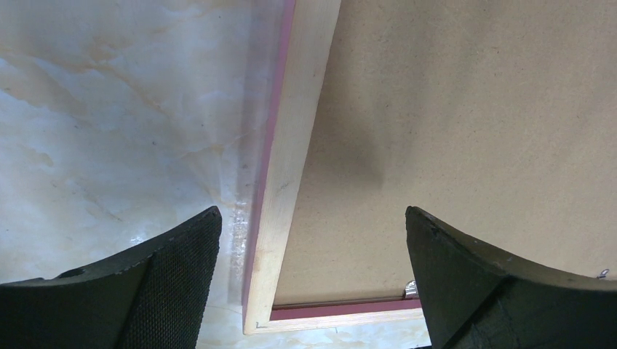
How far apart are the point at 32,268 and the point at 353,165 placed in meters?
0.171

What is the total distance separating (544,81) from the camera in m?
0.148

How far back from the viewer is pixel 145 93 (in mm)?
121

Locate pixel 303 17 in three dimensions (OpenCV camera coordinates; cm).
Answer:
(-0.4, -5.6, 11.1)

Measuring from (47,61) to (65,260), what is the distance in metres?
0.104

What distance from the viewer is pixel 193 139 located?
136 millimetres

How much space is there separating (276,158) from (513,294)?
0.329ft

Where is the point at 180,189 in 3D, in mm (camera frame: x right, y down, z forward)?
(-63, 7, 149)

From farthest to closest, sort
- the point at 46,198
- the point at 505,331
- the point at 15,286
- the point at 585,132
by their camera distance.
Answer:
the point at 585,132 → the point at 46,198 → the point at 505,331 → the point at 15,286

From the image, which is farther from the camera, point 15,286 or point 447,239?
point 447,239

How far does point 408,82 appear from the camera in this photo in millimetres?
141

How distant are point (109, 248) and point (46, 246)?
0.027m

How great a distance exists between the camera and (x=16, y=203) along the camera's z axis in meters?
0.136

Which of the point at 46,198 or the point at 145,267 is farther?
the point at 46,198

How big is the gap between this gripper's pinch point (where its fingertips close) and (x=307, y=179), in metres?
0.019

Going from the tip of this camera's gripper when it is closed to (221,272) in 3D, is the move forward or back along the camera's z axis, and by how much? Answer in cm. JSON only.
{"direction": "forward", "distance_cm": 3.9}

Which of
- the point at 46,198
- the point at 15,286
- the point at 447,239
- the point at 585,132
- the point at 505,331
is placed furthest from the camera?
the point at 585,132

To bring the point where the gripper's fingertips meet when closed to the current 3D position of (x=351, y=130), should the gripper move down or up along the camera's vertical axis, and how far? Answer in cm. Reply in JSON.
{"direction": "up", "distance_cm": 4.0}

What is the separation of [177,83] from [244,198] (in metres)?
0.063

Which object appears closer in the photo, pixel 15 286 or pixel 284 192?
pixel 15 286

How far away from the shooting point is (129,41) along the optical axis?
4.31 inches

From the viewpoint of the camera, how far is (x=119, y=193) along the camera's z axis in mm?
143

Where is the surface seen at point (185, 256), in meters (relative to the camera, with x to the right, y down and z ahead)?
(-0.043, 0.028, 0.106)

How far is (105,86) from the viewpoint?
11.6 cm

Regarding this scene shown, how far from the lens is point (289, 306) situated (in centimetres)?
21.6

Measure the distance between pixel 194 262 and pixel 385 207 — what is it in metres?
0.110

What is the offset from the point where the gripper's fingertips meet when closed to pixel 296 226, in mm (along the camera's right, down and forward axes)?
(-10, 9, 25)
